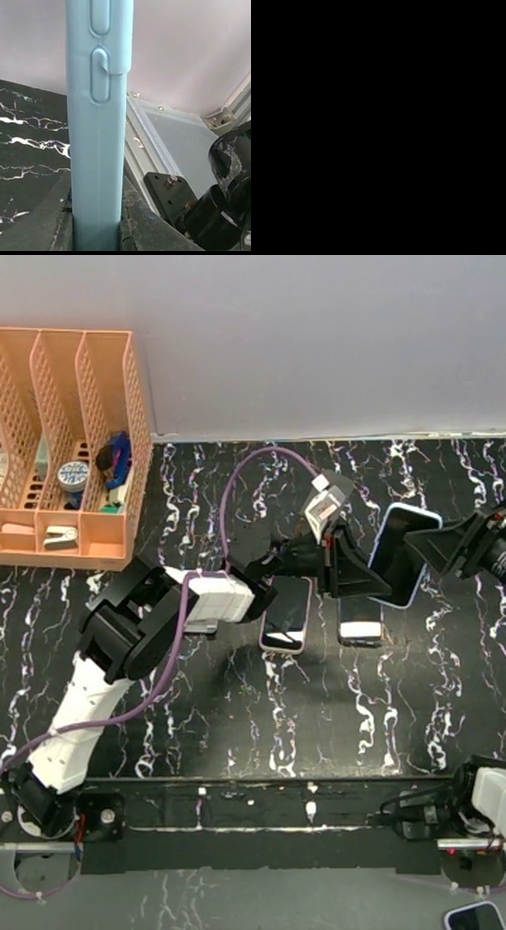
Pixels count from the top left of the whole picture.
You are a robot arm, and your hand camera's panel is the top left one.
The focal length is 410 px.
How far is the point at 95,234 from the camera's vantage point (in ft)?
0.317

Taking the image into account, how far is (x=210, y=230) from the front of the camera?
1.401 ft

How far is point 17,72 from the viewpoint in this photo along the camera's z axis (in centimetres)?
54.8

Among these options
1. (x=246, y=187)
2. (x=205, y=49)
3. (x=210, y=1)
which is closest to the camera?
(x=246, y=187)

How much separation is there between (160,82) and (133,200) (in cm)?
58.5

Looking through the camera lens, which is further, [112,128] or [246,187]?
[246,187]

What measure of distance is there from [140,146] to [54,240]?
0.489m

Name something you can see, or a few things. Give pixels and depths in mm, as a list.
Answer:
- light blue phone [97,90]: 79 mm

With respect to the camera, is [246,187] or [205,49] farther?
[205,49]

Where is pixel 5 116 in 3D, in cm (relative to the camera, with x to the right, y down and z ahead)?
(-13.8, -1.1, 46.0)

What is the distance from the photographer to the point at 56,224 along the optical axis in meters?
0.093

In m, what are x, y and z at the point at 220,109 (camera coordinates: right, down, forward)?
(0.179, -0.030, 0.784)

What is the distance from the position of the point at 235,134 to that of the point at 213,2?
0.948ft

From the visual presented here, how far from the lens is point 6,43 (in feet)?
1.692

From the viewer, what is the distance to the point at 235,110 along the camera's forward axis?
0.772 meters

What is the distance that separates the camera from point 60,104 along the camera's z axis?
21.48 inches

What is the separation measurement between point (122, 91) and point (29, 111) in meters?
0.429

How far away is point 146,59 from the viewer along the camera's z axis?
641mm
